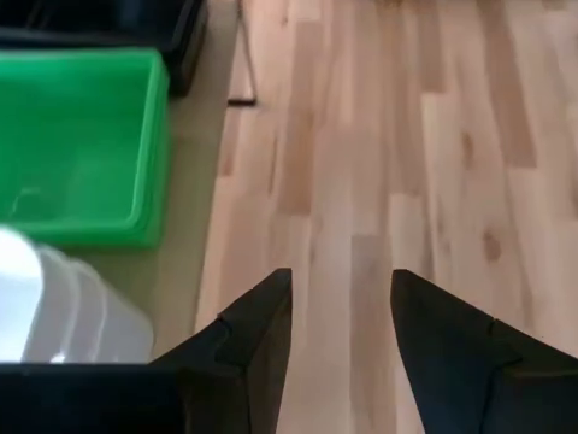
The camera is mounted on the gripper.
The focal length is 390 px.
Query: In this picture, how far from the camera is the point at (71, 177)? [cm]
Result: 29.4 cm
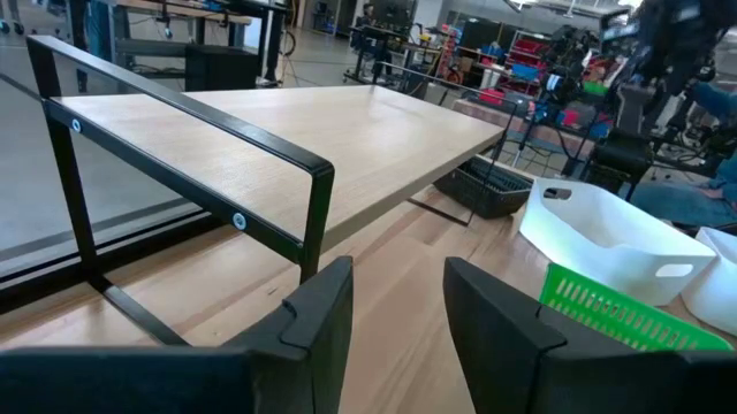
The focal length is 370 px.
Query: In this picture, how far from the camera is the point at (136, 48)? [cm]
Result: 285.4 cm
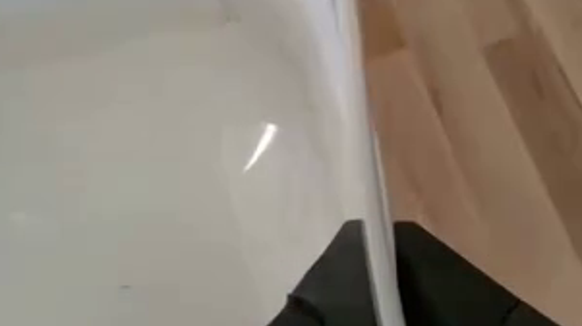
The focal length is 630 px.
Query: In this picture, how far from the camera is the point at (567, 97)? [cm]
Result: 39.6 cm
